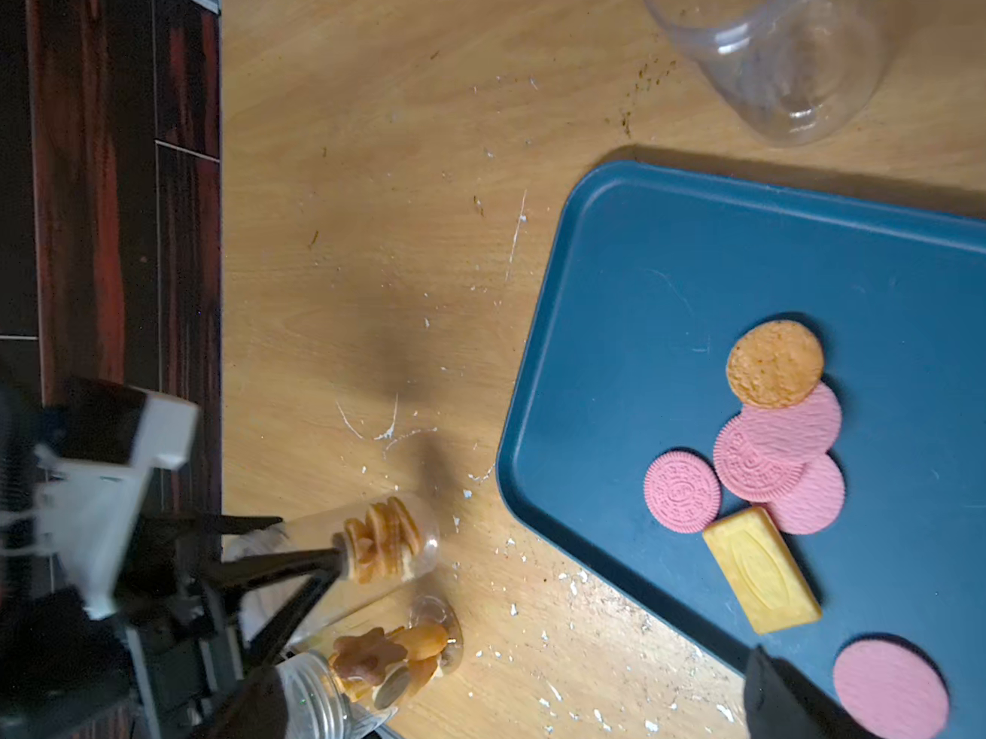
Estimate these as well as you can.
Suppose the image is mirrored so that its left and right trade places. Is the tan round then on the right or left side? Left
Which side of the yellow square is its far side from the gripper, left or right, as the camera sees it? Right
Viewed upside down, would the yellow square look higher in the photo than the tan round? Yes
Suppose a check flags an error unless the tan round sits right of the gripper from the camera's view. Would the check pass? Yes
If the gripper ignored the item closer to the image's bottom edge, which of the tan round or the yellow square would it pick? The tan round
